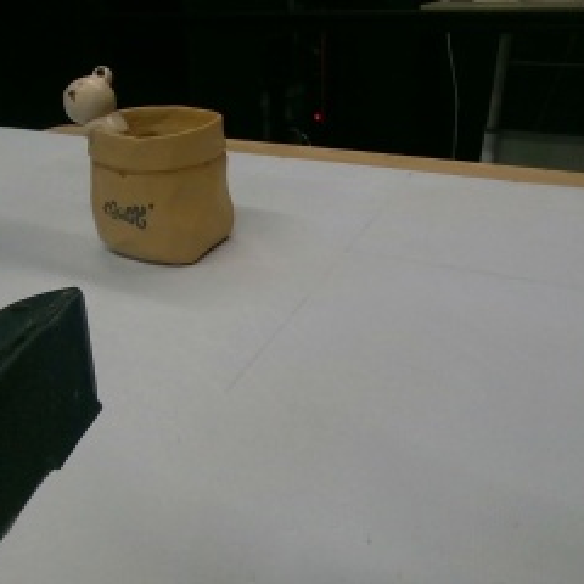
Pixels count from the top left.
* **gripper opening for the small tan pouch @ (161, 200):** 8 centimeters
